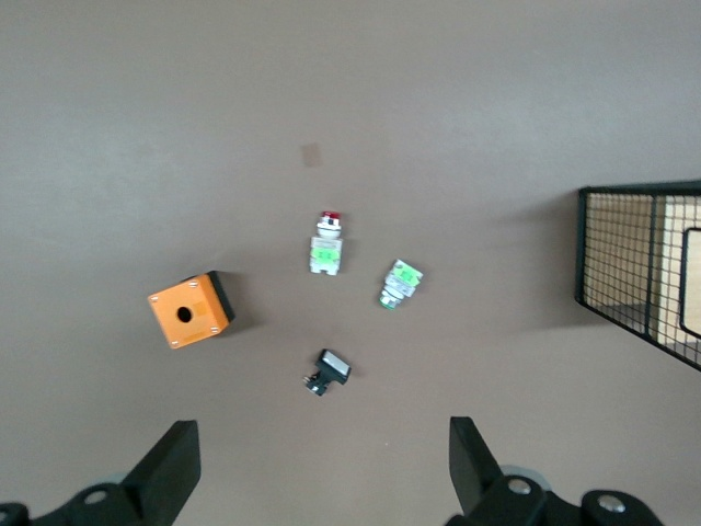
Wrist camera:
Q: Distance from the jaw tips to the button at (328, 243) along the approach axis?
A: Estimated 40.1 cm.
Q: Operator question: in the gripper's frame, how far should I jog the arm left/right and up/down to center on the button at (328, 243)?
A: It's 2.4 cm left and 5.9 cm up in the gripper's frame.
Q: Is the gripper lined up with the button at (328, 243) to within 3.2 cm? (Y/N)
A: N
